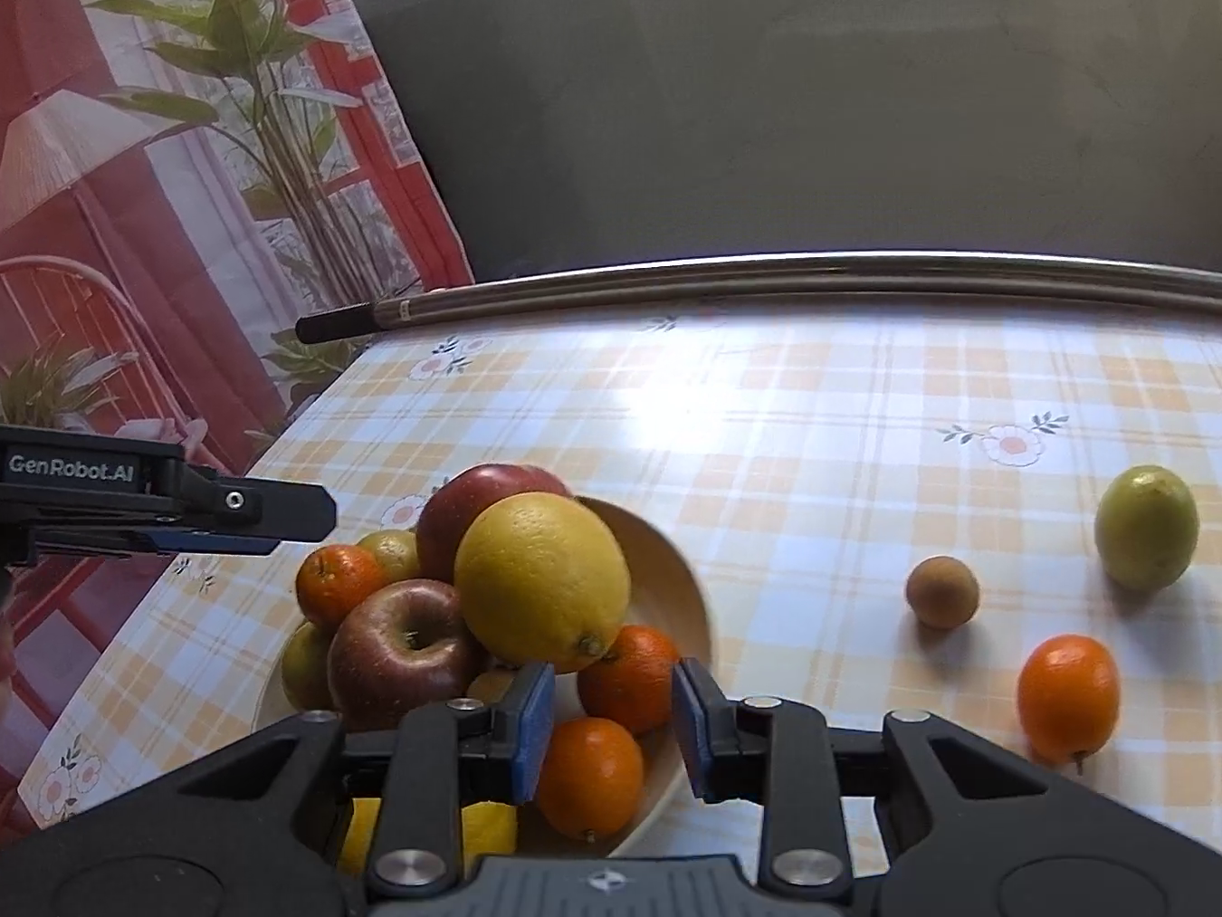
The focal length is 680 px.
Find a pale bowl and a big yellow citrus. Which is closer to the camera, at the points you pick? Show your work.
Pale bowl: pixel (685, 580), depth: about 24.7 cm
Big yellow citrus: pixel (545, 580), depth: about 19.6 cm
Comparison: 19.6 < 24.7
Closer to the camera: big yellow citrus
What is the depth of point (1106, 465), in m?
0.25
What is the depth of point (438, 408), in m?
0.45
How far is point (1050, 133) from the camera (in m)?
0.95
